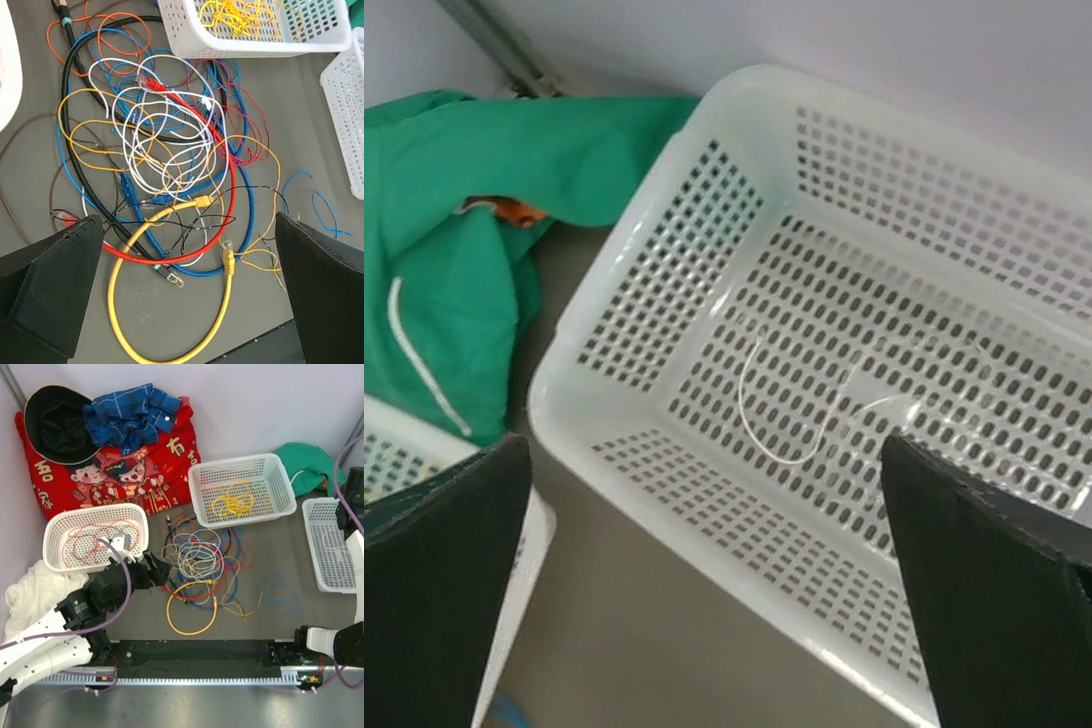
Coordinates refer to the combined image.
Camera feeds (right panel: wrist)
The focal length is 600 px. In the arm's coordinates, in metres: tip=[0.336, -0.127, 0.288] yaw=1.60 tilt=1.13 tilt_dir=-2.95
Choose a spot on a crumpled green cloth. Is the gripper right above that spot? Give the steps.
Crumpled green cloth: at (404, 258)
Where the gripper would land: (833, 486)
Error right in the image ≈ -0.267 m
Error up in the image ≈ 0.147 m
Image right, in the arm's axes = (cos(yaw), sin(yaw)) = (cos(1.60), sin(1.60)) = (-0.029, 1.000)
Image up, in the arm's axes = (-sin(yaw), cos(yaw)) = (-1.000, -0.029)
Move = error right · image right + error up · image up = -0.267 · (-0.029, 1.000) + 0.147 · (-1.000, -0.029) = (-0.139, -0.271) m
Goal = tip + move = (0.336, -0.127) + (-0.139, -0.271) = (0.197, -0.398) m
Length of the move = √((-0.139)² + (-0.271)²) = 0.305 m
Lined up (within 0.02 m)? 0.305 ≥ 0.02, so no
